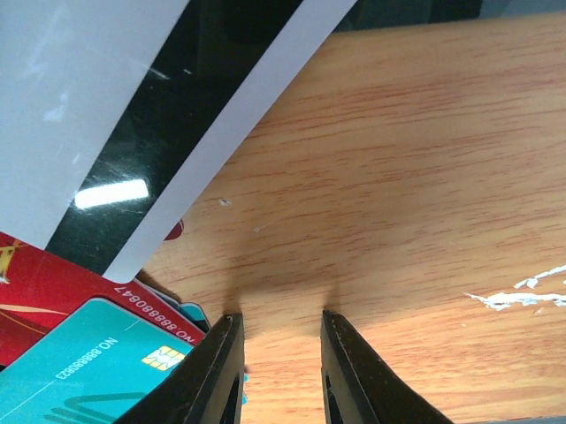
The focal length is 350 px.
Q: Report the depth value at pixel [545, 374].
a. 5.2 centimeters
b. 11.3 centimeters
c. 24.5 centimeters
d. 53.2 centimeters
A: b
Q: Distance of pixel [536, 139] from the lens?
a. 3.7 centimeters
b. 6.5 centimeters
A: b
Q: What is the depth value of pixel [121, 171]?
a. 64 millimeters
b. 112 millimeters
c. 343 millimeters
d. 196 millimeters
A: a
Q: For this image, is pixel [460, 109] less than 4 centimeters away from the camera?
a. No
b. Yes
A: a
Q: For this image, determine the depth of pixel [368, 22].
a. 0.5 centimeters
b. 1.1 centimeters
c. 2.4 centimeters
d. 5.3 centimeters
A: d
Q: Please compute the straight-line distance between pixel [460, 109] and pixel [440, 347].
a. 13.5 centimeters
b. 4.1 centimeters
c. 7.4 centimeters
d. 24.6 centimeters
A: c
